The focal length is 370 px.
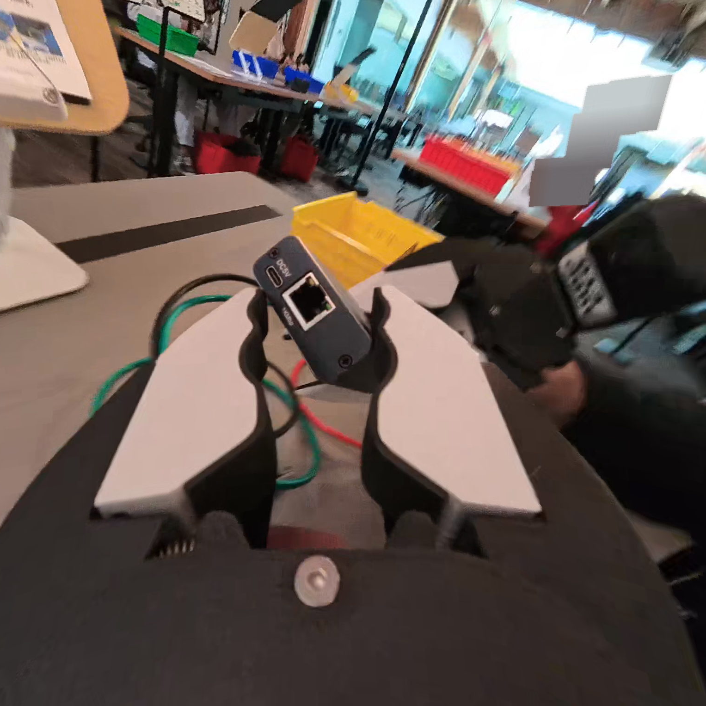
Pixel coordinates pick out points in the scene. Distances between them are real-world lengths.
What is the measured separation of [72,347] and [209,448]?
0.329 metres

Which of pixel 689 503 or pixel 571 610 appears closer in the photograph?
pixel 571 610

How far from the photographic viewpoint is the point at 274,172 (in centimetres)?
333.1

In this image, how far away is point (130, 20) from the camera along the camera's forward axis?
2081 millimetres

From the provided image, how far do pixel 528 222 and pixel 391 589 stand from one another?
1836 mm

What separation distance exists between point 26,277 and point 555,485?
0.461 meters

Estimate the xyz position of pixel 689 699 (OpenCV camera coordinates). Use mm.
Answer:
(38, 39, 50)

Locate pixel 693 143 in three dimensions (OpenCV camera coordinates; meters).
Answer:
(4.304, -2.720, 5.002)

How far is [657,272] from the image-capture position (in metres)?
0.155

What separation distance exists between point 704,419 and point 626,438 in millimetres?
72

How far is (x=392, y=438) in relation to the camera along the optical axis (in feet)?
0.247

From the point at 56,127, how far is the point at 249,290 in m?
0.311

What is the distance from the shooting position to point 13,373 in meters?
0.271

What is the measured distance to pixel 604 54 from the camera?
196.01 inches

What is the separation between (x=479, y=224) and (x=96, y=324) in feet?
7.143

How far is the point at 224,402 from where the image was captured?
3.12 inches

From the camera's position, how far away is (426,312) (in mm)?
111

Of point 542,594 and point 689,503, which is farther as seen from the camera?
point 689,503

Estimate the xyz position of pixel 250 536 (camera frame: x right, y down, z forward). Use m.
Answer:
(-0.073, 0.123, 0.260)

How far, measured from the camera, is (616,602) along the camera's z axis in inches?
2.25
